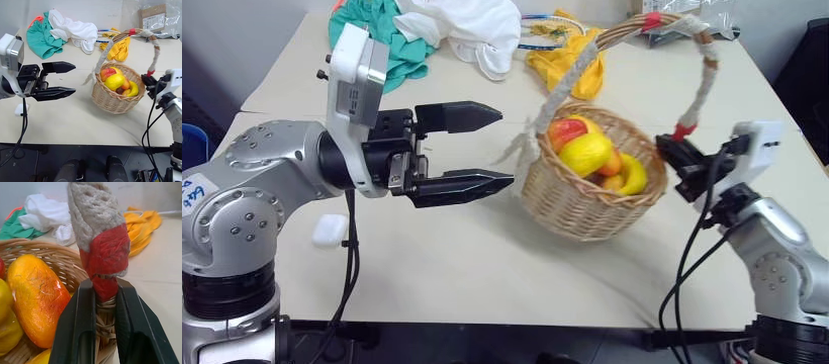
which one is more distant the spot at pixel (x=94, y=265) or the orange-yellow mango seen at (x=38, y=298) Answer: orange-yellow mango seen at (x=38, y=298)
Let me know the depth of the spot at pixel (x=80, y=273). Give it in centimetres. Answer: 17.3
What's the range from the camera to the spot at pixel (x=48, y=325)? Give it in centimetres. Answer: 12.7
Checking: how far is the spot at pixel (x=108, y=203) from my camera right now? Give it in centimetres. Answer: 6.4
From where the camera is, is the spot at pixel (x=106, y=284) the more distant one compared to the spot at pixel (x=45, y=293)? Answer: nope
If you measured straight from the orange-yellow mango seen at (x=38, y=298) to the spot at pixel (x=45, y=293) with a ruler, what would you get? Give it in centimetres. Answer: 0.8
